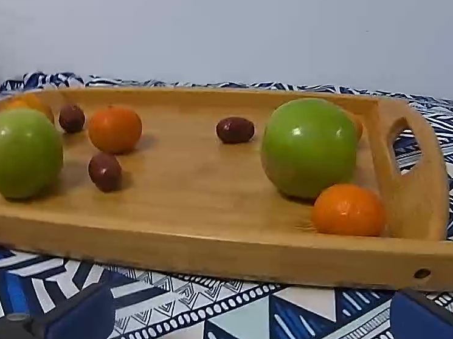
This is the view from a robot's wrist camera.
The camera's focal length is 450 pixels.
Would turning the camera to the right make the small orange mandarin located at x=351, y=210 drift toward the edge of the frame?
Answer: no
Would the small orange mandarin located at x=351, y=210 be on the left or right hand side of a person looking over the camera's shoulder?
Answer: right
